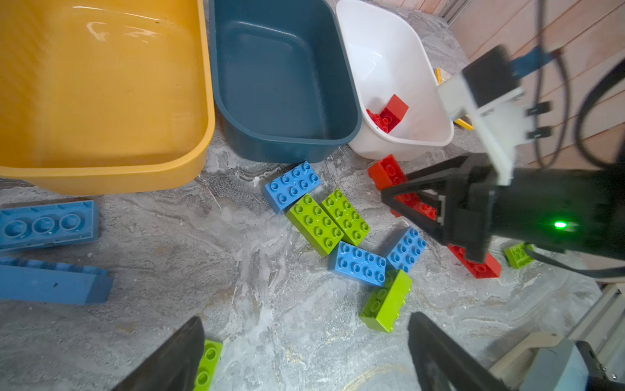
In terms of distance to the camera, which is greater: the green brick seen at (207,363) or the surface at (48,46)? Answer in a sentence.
Of the pair the green brick seen at (207,363) and the surface at (48,46), the one farther out is the surface at (48,46).
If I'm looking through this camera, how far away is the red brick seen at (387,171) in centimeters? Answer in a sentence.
The z-distance from the camera to the red brick seen at (387,171) is 30.2 cm.
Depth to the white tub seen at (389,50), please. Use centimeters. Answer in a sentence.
The z-distance from the camera to the white tub seen at (389,50) is 40.8 cm.
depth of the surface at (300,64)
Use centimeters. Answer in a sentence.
The surface at (300,64) appears at a camera distance of 34.3 cm.
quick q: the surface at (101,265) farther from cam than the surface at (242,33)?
No.
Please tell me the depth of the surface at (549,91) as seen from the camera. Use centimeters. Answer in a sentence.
The picture puts the surface at (549,91) at a depth of 49.9 cm.
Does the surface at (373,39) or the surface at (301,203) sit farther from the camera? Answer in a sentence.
In this photo, of the surface at (373,39) and the surface at (301,203), the more distant one is the surface at (373,39).
